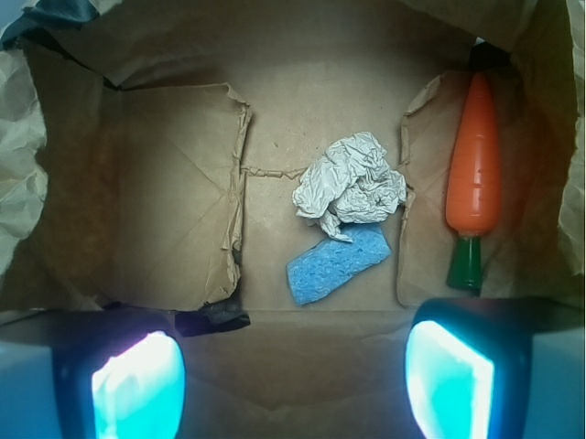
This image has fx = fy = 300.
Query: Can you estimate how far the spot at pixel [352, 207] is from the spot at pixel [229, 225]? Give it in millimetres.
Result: 79 mm
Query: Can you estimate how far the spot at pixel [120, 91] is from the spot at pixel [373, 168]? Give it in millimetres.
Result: 174 mm
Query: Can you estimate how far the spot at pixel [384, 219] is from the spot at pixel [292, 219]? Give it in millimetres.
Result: 61 mm
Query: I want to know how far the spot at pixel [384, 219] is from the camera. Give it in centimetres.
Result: 15.9 cm
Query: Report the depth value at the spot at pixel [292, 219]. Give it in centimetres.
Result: 19.8 cm
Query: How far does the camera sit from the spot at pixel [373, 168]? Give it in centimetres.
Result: 16.3 cm
